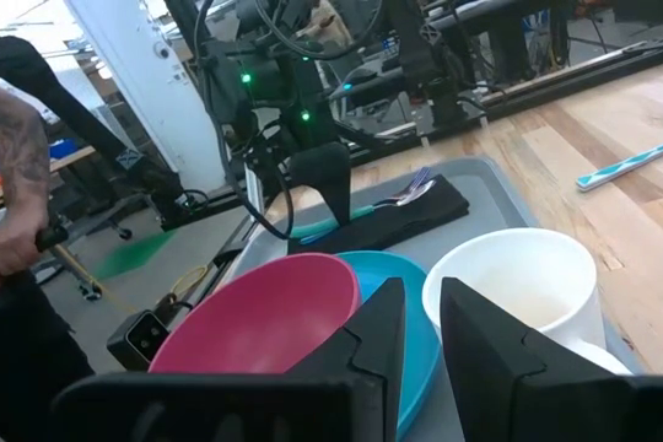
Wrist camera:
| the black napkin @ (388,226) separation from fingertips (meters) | 0.374 |
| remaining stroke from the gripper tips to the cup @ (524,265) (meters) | 0.118 |
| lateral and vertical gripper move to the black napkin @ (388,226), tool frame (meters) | left 0.004; down 0.119 |
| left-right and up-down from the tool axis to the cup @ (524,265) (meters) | right 0.074; down 0.052 |
